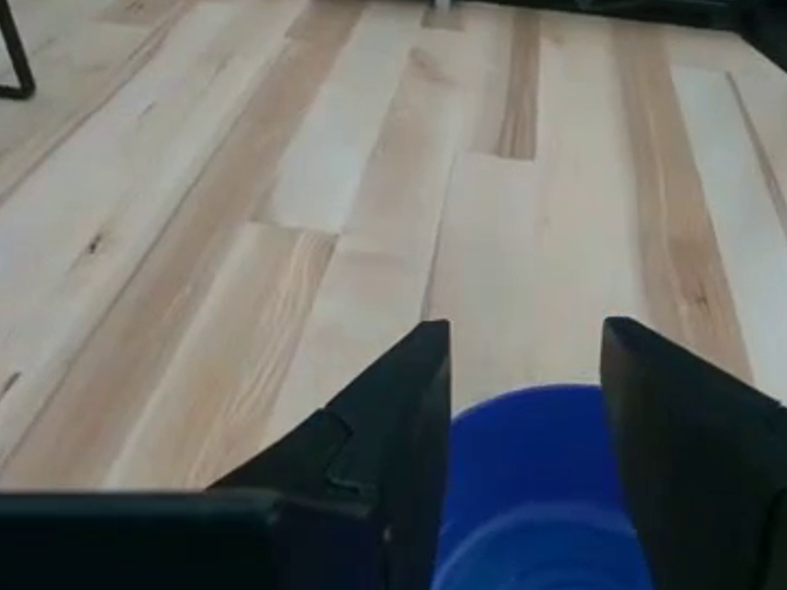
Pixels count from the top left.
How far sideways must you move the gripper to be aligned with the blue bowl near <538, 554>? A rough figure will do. 1cm to the right
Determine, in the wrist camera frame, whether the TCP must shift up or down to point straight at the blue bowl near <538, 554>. down
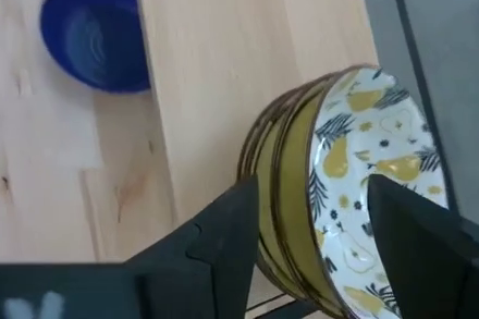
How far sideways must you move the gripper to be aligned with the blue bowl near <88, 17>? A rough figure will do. 19cm to the left
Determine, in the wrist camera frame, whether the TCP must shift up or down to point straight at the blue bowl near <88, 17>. up
